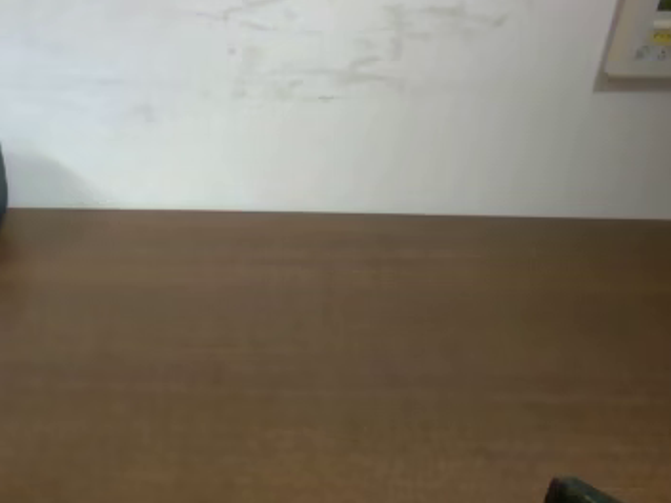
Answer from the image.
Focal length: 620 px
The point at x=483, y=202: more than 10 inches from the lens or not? Yes
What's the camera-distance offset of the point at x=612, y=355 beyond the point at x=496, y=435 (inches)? 3.5
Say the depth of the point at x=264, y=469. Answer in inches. 12.7
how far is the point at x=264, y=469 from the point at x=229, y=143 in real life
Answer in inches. 14.2
